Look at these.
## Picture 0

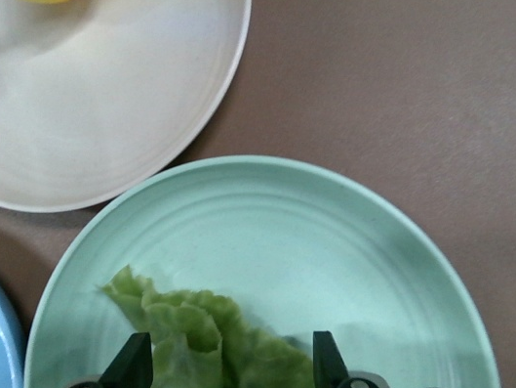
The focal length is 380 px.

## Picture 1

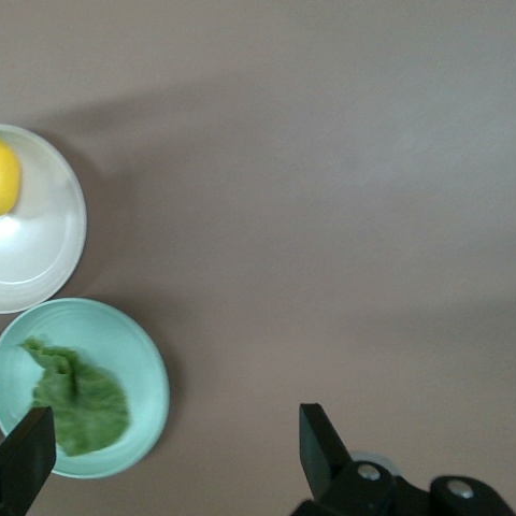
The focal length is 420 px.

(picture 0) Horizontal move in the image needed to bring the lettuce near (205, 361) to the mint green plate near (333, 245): right.
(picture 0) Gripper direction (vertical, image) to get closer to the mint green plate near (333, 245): up.
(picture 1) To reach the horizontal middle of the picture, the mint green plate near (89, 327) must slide right.
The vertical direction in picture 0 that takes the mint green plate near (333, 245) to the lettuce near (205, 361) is down.
